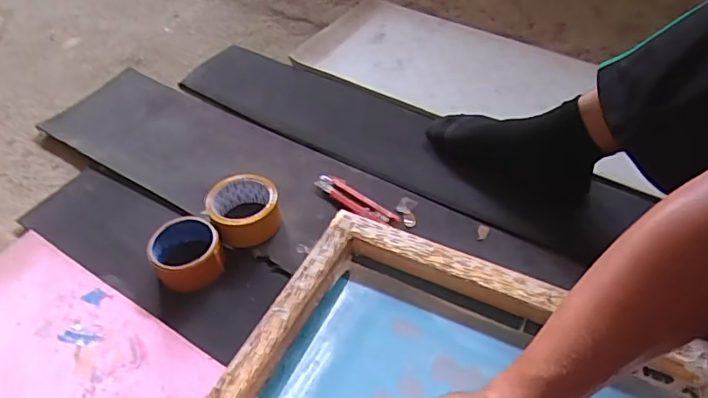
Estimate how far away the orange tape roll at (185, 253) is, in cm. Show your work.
Opposite edges: (146, 253), (222, 253)
Physical size parallel to the image plane ≈ 9.8 cm
Size in pixels = 222 - 146 = 76 px
Focal length ≈ 510 px
Depth = focal length × physical size / size in pixels = 510 × 9.8 / 76 = 65.8 cm
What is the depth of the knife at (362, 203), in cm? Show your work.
Opposite edges: (319, 176), (395, 225)
Physical size parallel to the image plane ≈ 13.0 cm
Size in pixels = √((395 - 319)² + (225 - 176)²) = 90 px
Depth = focal length × physical size / size in pixels = 510 × 13.0 / 90 = 73.7 cm
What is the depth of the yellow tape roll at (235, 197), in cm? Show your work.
Opposite edges: (204, 211), (280, 211)
Physical size parallel to the image plane ≈ 10.5 cm
Size in pixels = 280 - 204 = 76 px
Depth = focal length × physical size / size in pixels = 510 × 10.5 / 76 = 70.5 cm
